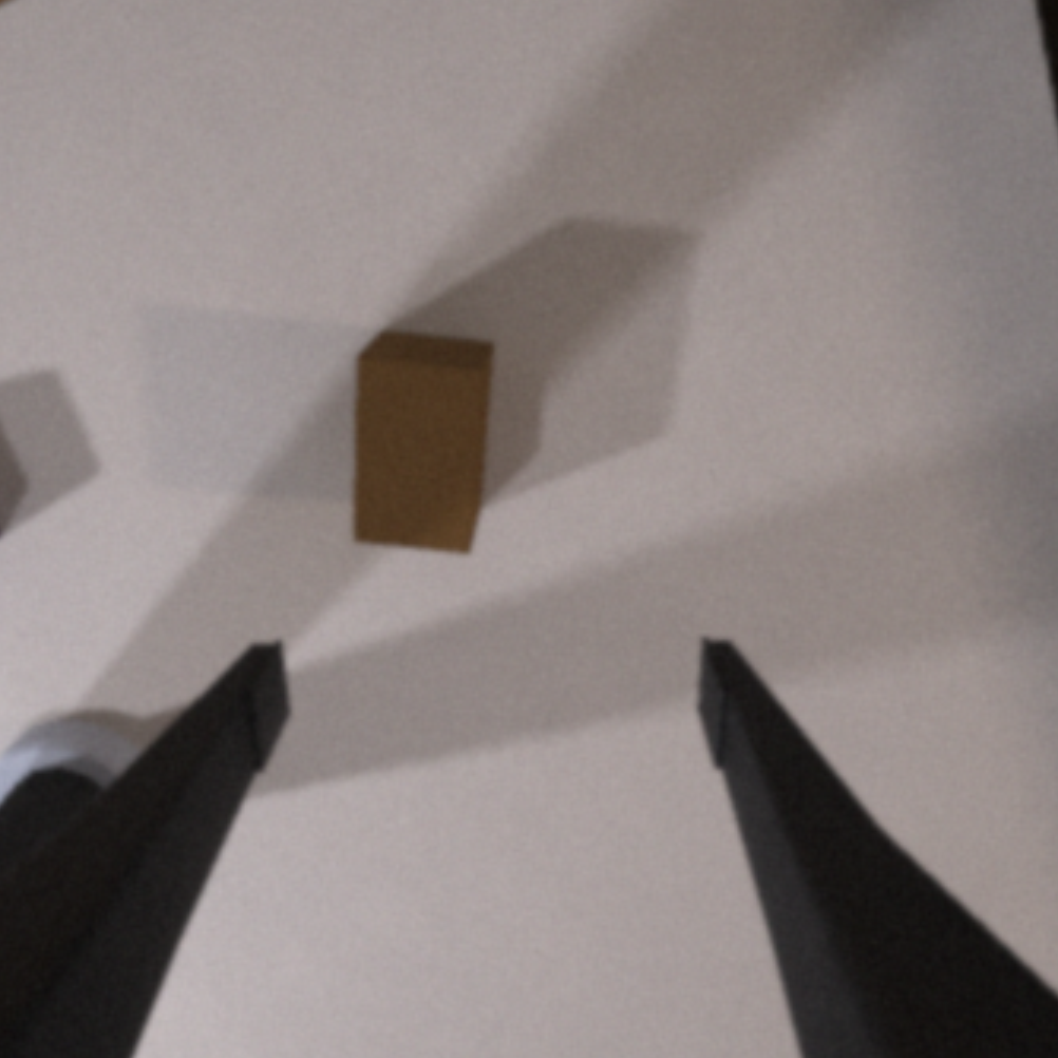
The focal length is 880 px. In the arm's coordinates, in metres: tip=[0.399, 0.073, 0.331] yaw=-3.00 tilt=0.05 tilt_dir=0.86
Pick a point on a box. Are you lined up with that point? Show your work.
Box: at (419, 441)
Going straight down, the gripper lands at: (540, 362)
Error right in the picture ≈ -0.048 m
Error up in the picture ≈ -0.022 m
Picture right, in the arm's axes = (cos(yaw), sin(yaw)) = (cos(-3.00), sin(-3.00)) = (-0.990, -0.141)
Picture up, in the arm's axes = (-sin(yaw), cos(yaw)) = (0.141, -0.990)
Move = error right × picture right + error up × picture up = -0.048 × (-0.990, -0.141) + (-0.022) × (0.141, -0.990) = (0.044, 0.029) m
New position = tip + move = (0.399, 0.073) + (0.044, 0.029) = (0.443, 0.102) m
Length of the move = √(0.044² + 0.029²) = 0.053 m
Lined up (within 0.02 m)? 0.053 ≥ 0.02, so no
